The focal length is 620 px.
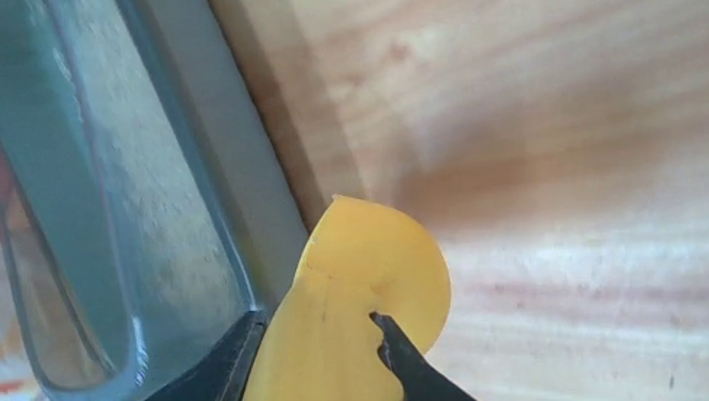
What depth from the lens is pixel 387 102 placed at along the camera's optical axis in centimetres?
28.7

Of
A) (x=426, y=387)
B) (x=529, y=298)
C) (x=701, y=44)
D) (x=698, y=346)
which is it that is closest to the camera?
(x=426, y=387)

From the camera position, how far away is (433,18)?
0.258 meters

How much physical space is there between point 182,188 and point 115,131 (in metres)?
0.043

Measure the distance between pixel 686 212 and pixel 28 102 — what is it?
1.543ft

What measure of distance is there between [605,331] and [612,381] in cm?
2.1

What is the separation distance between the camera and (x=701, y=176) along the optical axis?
0.679ft

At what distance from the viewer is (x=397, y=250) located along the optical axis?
17.7 centimetres

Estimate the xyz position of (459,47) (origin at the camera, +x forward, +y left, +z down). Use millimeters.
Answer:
(254, -41, -60)

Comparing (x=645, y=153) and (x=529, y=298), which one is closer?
(x=645, y=153)

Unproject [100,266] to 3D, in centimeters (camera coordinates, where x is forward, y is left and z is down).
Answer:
(48.6, 20.4, 5.3)

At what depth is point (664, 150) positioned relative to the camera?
21.3 cm

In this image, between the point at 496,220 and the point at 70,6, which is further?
the point at 70,6

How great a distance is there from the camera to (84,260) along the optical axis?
479mm

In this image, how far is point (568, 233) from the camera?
244mm

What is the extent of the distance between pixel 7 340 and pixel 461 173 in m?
0.390

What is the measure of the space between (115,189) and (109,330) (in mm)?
217

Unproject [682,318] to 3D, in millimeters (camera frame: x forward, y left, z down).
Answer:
(223, -115, 42)

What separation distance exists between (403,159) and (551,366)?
0.111m

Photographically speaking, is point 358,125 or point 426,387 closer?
point 426,387

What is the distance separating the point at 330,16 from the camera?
29.5 centimetres

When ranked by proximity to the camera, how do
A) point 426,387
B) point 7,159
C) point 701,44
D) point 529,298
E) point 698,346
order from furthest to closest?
point 7,159 → point 529,298 → point 698,346 → point 701,44 → point 426,387

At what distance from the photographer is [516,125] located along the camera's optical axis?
9.71 inches
